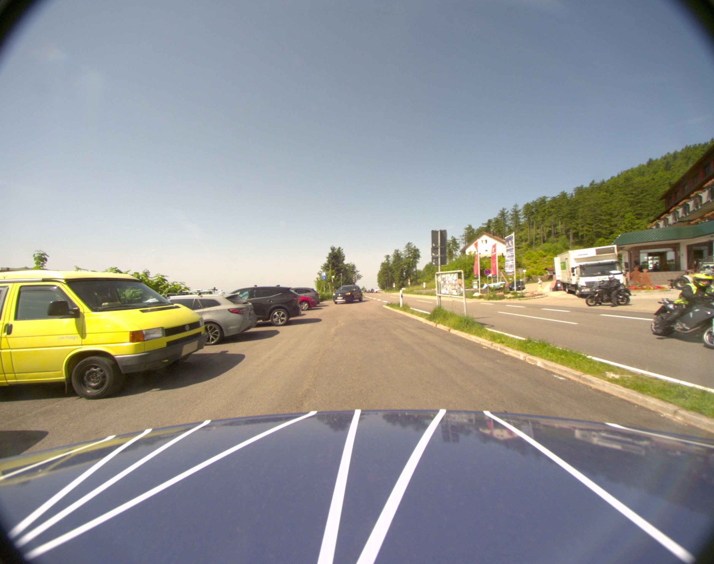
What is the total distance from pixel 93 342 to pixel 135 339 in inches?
19.1

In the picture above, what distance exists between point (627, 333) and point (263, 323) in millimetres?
12112

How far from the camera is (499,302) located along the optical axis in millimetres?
21242

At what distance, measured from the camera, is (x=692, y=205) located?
26.9 m

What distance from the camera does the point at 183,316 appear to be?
205 inches

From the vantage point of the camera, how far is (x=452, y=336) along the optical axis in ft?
24.4

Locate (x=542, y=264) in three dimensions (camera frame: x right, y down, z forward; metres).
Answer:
(40.64, -4.46, 55.34)

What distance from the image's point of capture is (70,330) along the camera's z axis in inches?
140

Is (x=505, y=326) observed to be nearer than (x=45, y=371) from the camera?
No

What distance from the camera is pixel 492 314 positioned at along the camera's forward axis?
12.8 metres

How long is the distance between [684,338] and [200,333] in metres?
10.8

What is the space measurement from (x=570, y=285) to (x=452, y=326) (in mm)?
19572

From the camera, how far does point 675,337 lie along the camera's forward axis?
6.02 m

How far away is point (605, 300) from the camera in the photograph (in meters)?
14.1

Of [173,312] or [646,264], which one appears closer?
[173,312]

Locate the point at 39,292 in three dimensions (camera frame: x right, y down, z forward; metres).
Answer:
(-4.73, 0.11, 3.72)

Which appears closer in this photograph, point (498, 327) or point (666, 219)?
point (498, 327)

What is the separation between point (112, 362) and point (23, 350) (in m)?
1.21

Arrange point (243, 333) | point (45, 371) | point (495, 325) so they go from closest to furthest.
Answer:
point (45, 371) → point (243, 333) → point (495, 325)

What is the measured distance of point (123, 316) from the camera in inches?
159

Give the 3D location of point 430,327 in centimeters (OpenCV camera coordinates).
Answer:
(261, 157, 913)

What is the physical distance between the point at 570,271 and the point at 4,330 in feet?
91.4

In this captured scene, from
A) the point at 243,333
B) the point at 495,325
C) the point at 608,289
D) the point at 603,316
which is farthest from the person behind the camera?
the point at 608,289
